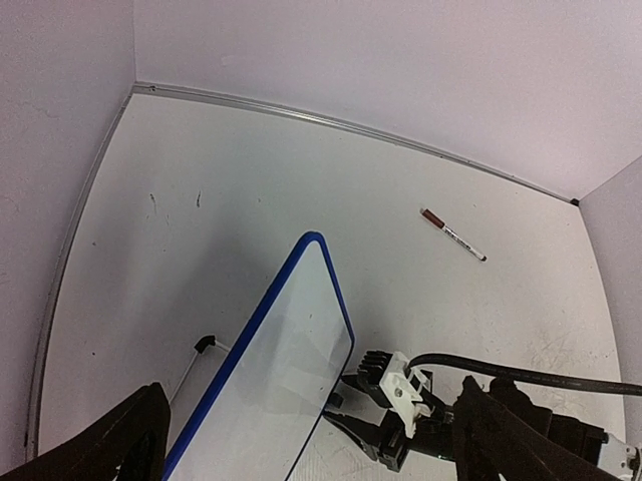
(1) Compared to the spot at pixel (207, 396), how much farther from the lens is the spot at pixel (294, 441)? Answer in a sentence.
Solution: That's about 132 mm.
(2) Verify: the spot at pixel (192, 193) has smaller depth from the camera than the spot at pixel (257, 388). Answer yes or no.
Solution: no
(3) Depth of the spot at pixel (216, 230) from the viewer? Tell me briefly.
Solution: About 425 mm.
